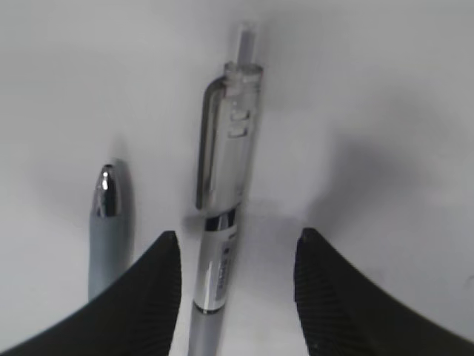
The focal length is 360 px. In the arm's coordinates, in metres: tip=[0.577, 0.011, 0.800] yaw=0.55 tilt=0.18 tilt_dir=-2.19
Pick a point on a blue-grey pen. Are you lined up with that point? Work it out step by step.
Blue-grey pen: at (107, 231)
Where the gripper would land: (235, 240)
Gap right in the picture: about -0.041 m
Gap up in the picture: about 0.003 m
Picture right, in the arm's axes = (cos(yaw), sin(yaw)) = (cos(0.55), sin(0.55)) = (0.853, 0.523)
Picture up, in the arm's axes = (-sin(yaw), cos(yaw)) = (-0.523, 0.853)
Move = gap right * picture right + gap up * picture up = -0.041 * (0.853, 0.523) + 0.003 * (-0.523, 0.853) = (-0.037, -0.019) m
New position = tip + move = (0.577, 0.011) + (-0.037, -0.019) = (0.540, -0.008) m
Distance to move = sqrt((-0.037)^2 + (-0.019)^2) = 0.042 m
Lined up (within 0.02 m)? 0.042 >= 0.02, so no
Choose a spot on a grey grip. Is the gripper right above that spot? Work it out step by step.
Grey grip: at (109, 254)
Where the gripper would land: (235, 240)
Gap right in the picture: about -0.042 m
Gap up in the picture: about -0.006 m
Picture right, in the arm's axes = (cos(yaw), sin(yaw)) = (cos(0.55), sin(0.55)) = (0.853, 0.523)
Picture up, in the arm's axes = (-sin(yaw), cos(yaw)) = (-0.523, 0.853)
Move = gap right * picture right + gap up * picture up = -0.042 * (0.853, 0.523) + (-0.006) * (-0.523, 0.853) = (-0.033, -0.027) m
New position = tip + move = (0.577, 0.011) + (-0.033, -0.027) = (0.544, -0.016) m
Distance to move = sqrt((-0.033)^2 + (-0.027)^2) = 0.043 m
Lined up (within 0.02 m)? 0.043 >= 0.02, so no
